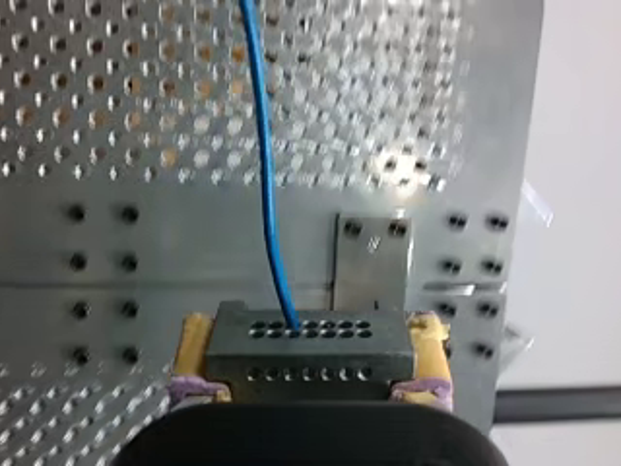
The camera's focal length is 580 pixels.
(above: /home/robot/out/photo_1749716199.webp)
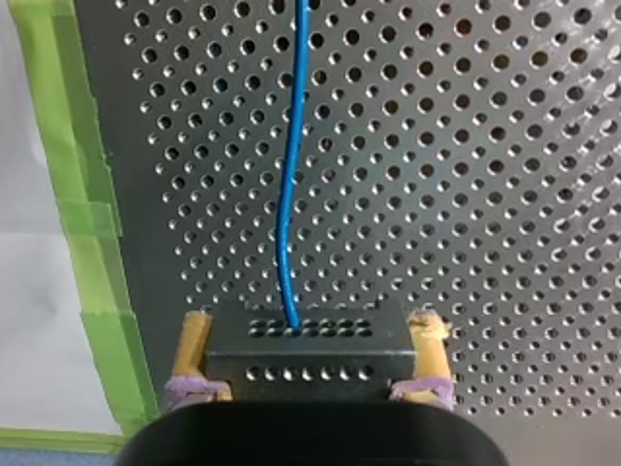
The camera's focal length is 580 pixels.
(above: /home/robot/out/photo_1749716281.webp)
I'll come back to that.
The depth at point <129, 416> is 48.2 centimeters.
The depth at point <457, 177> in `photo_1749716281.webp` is 34.5 centimeters.
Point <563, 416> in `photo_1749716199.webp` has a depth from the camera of 45.4 centimeters.
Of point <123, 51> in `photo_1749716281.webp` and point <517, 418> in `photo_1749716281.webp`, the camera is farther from point <517, 418> in `photo_1749716281.webp`.
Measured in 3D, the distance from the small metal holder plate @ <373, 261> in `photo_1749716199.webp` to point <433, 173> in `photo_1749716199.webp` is 7.1 centimeters.
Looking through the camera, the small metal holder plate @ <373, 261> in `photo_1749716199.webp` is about 39.0 centimeters away.
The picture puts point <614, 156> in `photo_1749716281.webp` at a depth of 32.6 centimeters.
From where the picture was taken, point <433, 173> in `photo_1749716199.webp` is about 39.1 centimeters away.
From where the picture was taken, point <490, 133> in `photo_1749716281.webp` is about 33.2 centimeters away.
